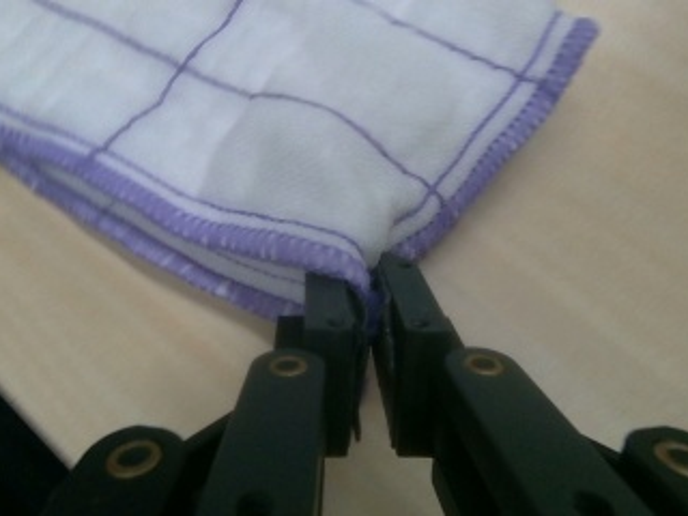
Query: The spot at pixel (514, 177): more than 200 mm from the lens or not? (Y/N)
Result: N
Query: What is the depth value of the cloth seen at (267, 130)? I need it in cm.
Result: about 11 cm
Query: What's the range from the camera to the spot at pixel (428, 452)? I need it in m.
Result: about 0.08 m
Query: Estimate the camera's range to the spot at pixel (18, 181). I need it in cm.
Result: about 11 cm
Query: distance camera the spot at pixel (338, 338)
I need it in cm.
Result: about 7 cm
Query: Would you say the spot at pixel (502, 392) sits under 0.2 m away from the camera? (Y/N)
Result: Y
